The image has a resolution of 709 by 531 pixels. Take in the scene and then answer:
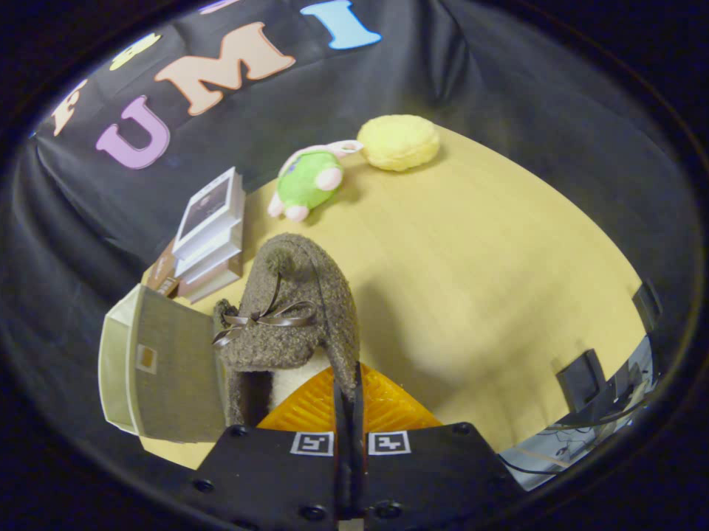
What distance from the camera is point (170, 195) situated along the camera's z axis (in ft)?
2.337

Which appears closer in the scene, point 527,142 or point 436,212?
point 436,212

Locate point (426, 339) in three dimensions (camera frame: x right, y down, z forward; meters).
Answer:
(0.087, 0.102, 0.271)

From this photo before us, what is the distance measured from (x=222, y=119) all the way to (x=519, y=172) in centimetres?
84.8

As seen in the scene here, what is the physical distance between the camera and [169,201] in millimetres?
728

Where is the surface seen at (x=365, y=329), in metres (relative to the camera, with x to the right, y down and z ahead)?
(0.015, 0.096, 0.307)

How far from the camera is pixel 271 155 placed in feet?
2.439

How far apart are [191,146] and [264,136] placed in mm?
269

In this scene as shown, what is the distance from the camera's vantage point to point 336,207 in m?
0.455

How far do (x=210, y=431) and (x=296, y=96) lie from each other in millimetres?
961

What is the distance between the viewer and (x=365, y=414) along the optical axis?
0.288 ft

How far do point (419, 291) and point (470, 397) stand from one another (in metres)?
0.169

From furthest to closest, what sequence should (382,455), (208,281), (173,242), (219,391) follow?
(173,242) > (208,281) > (219,391) > (382,455)

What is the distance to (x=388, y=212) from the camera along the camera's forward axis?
40.3 cm

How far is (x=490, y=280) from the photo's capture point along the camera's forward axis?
0.277 metres

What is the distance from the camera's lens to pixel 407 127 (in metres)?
0.390

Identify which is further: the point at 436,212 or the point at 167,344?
the point at 436,212

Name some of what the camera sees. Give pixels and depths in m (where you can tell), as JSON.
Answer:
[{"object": "desk", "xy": [463, 296], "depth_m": 0.280}, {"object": "yellow round cushion", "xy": [399, 141], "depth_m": 0.393}, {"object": "storage box", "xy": [168, 368], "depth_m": 0.228}, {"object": "brown fuzzy shoe", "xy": [286, 310]}, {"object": "green plush toy", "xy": [308, 181], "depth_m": 0.398}]
